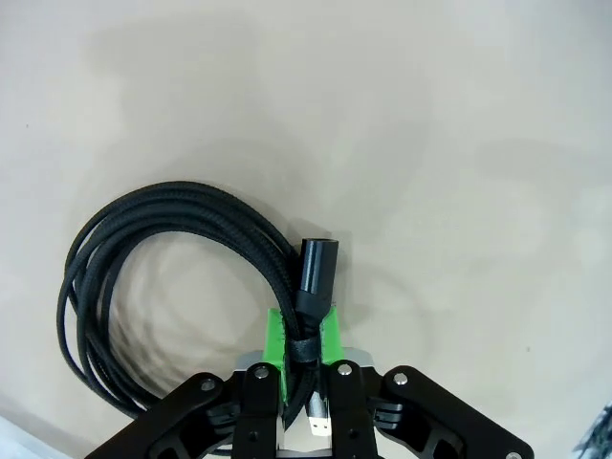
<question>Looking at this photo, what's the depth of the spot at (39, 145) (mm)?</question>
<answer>133 mm</answer>
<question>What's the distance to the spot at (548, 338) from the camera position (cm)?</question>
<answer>16.2 cm</answer>
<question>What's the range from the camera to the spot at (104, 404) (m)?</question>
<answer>0.173 m</answer>
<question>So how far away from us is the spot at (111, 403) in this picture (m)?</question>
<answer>0.146 m</answer>
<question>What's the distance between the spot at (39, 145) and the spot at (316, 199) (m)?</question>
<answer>0.141 m</answer>
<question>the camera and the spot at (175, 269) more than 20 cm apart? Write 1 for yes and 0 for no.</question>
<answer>0</answer>
